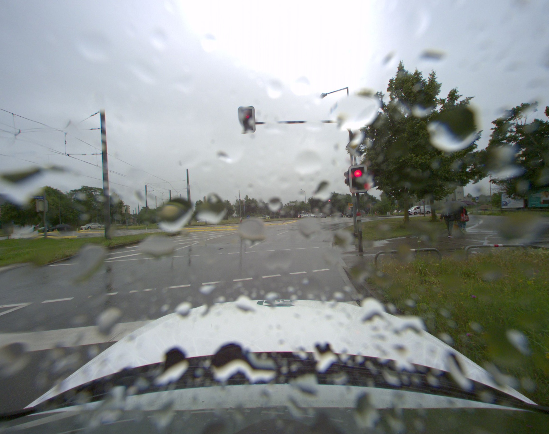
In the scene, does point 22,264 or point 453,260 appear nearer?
point 453,260

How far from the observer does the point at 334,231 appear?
56.8 ft

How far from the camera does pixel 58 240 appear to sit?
17683 millimetres

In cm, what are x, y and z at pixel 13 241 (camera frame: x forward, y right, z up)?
(1775, -2062, -189)

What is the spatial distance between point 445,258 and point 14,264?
42.2 ft

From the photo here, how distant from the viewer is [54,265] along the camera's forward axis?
7.38 m

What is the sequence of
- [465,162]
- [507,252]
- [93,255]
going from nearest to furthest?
[507,252]
[93,255]
[465,162]

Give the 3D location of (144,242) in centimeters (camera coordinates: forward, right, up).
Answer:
(1315, -754, -146)

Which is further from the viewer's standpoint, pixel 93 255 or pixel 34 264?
pixel 93 255

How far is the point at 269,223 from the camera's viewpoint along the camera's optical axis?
102 feet

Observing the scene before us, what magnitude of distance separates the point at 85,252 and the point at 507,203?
54918 millimetres

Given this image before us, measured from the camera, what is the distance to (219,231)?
21337 millimetres

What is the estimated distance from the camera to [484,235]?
10.5 meters

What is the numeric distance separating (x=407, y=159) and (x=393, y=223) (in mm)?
10620

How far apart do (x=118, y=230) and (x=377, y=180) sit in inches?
1233

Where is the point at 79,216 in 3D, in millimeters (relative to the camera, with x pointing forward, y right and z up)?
(64179, -55587, 259)

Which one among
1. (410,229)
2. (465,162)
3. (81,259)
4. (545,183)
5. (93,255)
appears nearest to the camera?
(81,259)

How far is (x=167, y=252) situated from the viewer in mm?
9158

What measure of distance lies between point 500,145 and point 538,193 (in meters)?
8.75

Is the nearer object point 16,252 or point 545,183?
point 16,252

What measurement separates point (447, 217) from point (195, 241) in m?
13.2

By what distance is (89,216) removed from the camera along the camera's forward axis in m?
75.2

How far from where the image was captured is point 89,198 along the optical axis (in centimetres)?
7493
